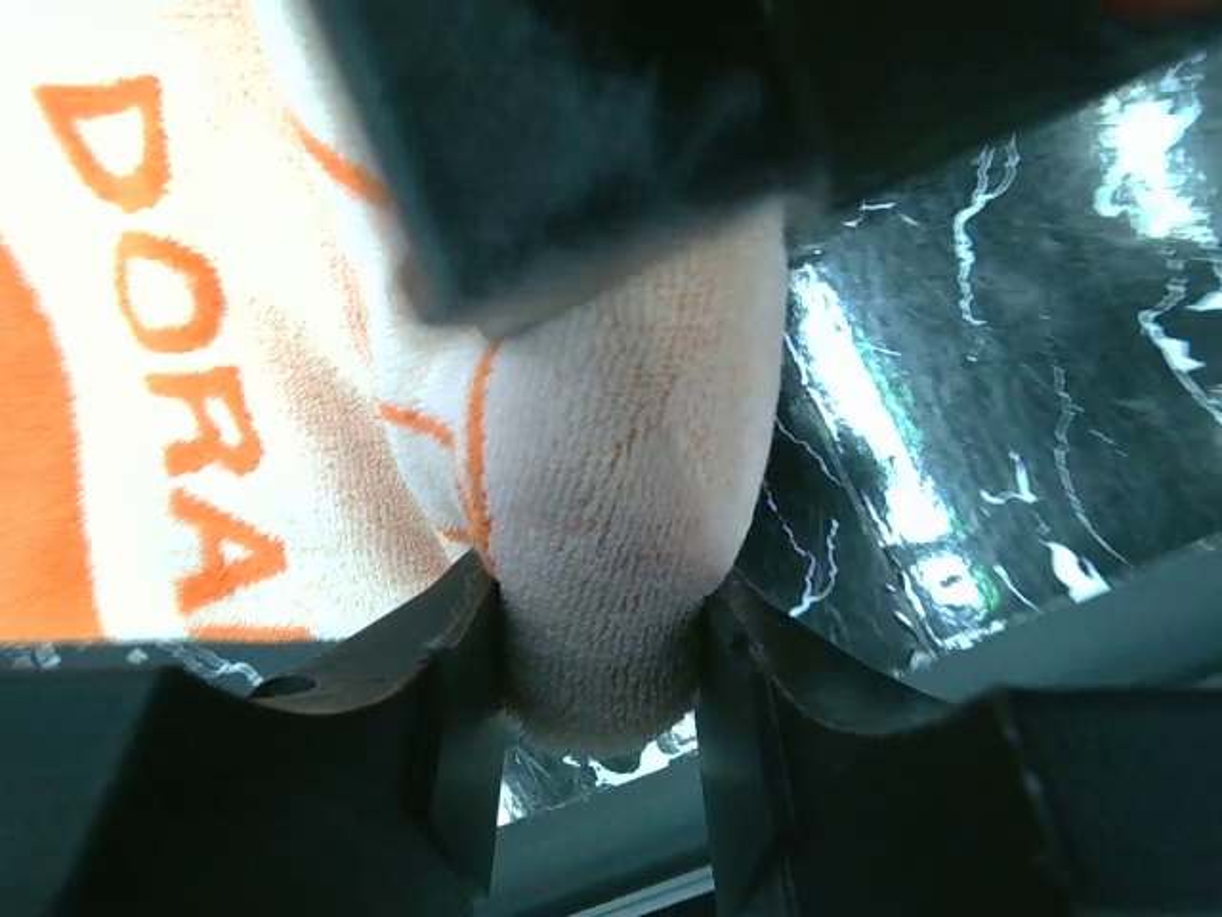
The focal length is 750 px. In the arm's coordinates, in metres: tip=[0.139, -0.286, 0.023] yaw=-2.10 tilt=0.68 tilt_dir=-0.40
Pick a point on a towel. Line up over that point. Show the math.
Towel: pixel (249, 453)
Spot straight below the gripper: (604, 562)
Gap right in the image ≈ -0.073 m
Gap up in the image ≈ 0.020 m
Image right, in the arm's axes = (cos(yaw), sin(yaw)) = (cos(-2.10), sin(-2.10)) = (-0.505, -0.863)
Image up, in the arm's axes = (-sin(yaw), cos(yaw)) = (0.863, -0.505)
Move = gap right · image right + gap up · image up = -0.073 · (-0.505, -0.863) + 0.020 · (0.863, -0.505) = (0.054, 0.053) m
New position = tip + move = (0.139, -0.286) + (0.054, 0.053) = (0.193, -0.233) m
Length of the move = √(0.054² + 0.053²) = 0.076 m
Lined up before the move (within 0.02 m)? 0.076 ≥ 0.02, so no
